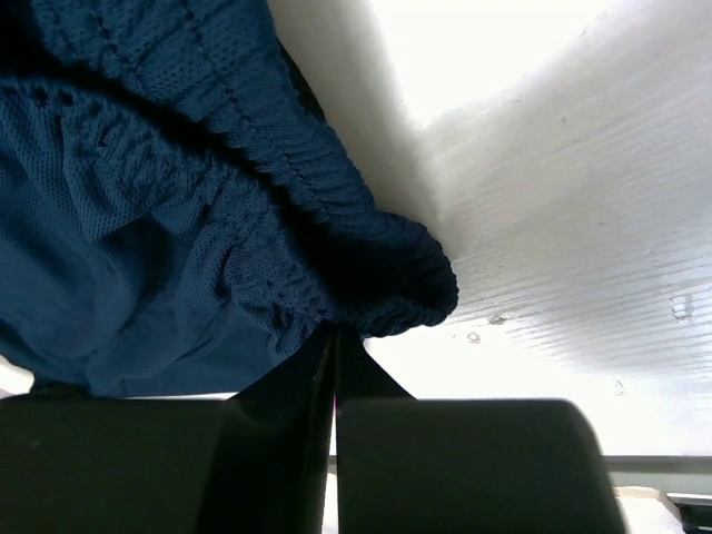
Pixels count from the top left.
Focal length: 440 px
Query: From where this photo was taken, how far away is the spot at pixel x=561, y=146? Measure in cm. Digits only.
Result: 9.5
Query: Could you work out the distance between the spot at pixel x=473, y=325 and the spot at pixel x=214, y=373? Measure in cm. Digits only.
Result: 15.4
Query: Range to the spot at pixel x=636, y=69? Measure in cm. Digits only.
Result: 8.0
Query: Checking: how far is the spot at pixel x=214, y=373 from my camera right now? Measure in cm. Digits only.
Result: 24.3
